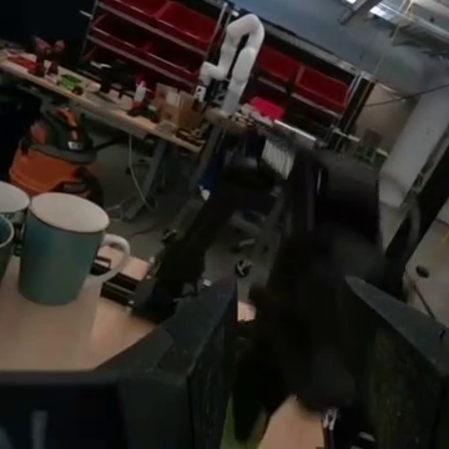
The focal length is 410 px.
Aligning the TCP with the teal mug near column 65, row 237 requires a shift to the left.
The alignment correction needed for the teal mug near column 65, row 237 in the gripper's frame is 24 centimeters left and 11 centimeters down.
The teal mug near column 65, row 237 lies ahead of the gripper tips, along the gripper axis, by 34 centimeters.
